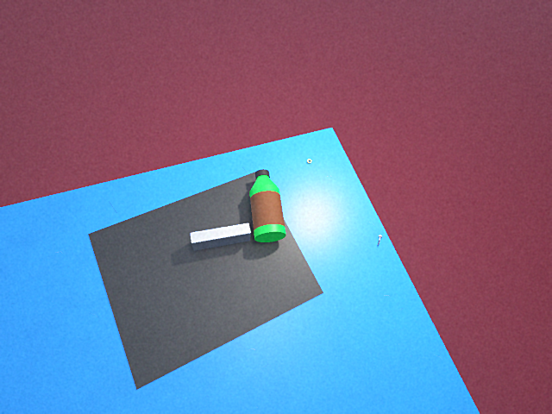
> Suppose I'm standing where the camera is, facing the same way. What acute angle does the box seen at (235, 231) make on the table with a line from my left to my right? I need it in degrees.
about 13°
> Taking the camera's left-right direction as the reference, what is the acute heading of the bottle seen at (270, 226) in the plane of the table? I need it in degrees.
about 83°
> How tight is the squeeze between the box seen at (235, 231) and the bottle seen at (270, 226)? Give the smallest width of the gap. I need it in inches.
about 0.3 inches
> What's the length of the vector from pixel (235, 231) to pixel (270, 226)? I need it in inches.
about 2.6 inches
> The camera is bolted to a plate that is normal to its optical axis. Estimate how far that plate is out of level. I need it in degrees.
about 25°
